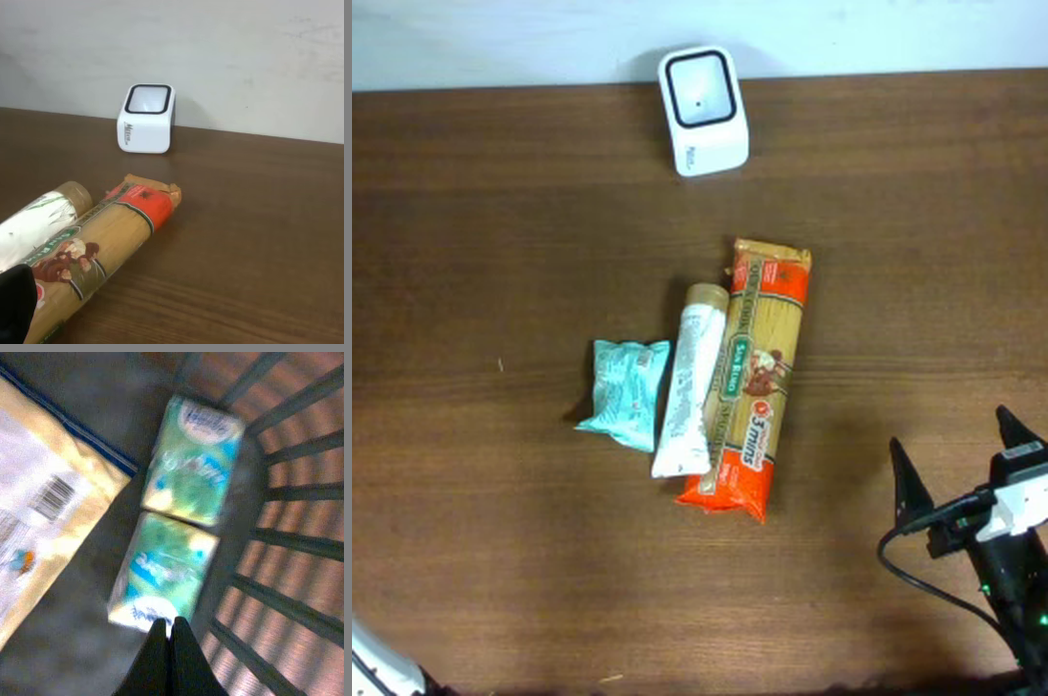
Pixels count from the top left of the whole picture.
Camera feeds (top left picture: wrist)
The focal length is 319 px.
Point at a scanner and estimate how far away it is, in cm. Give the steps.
Position in the image: (146, 118)
Edge pixels: (119, 116), (174, 120)
Apparent span = √((174 − 119)² + (120 − 116)²) = 55 px
Real span ≈ 9.6 cm
Distance = focal length × real span ÷ apparent span = 319 × 9.6 ÷ 55 = 55.7 cm
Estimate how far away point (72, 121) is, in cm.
71.1
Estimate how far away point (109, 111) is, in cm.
72.7
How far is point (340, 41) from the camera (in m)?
0.545
